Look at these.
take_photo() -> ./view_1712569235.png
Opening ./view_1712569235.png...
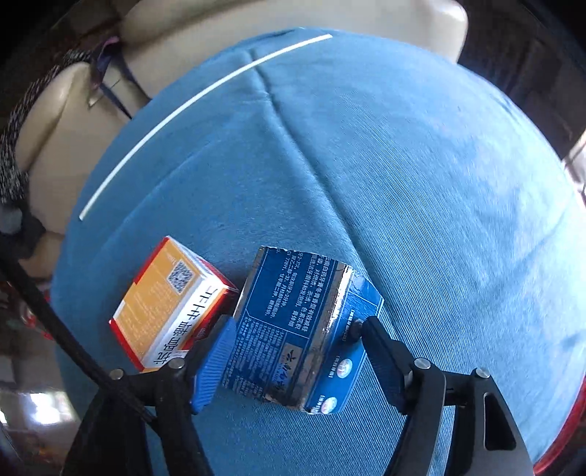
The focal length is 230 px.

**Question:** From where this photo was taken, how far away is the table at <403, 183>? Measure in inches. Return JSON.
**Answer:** {"result_in": 6.4}

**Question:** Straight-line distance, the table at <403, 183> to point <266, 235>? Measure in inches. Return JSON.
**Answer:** {"result_in": 4.7}

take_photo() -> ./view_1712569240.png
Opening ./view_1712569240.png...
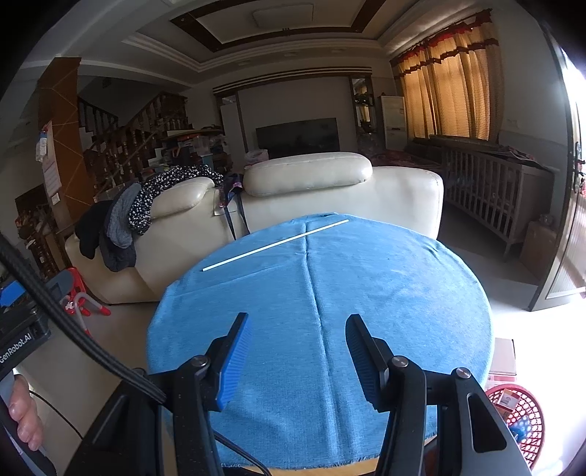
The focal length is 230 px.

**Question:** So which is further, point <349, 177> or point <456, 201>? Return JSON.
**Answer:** {"result": "point <456, 201>"}

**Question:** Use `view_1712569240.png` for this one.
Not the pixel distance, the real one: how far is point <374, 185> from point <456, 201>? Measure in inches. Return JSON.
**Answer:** {"result_in": 73.2}

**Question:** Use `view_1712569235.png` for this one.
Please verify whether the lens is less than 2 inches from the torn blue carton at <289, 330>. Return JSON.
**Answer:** {"result": false}

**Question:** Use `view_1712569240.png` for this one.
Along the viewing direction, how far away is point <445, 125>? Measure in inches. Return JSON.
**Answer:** {"result_in": 94.7}

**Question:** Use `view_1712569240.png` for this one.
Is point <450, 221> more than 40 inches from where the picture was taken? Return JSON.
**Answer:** {"result": true}

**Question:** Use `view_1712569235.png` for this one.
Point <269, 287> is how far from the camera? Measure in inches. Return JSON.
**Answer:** {"result_in": 4.8}

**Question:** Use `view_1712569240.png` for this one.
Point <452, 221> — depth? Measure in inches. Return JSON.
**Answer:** {"result_in": 80.8}

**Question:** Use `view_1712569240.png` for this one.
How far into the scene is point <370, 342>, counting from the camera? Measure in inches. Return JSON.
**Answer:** {"result_in": 3.5}

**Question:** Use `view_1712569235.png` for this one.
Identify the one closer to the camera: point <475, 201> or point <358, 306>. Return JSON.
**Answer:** {"result": "point <358, 306>"}

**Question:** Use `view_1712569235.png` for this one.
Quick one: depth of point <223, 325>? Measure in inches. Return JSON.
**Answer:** {"result_in": 3.9}

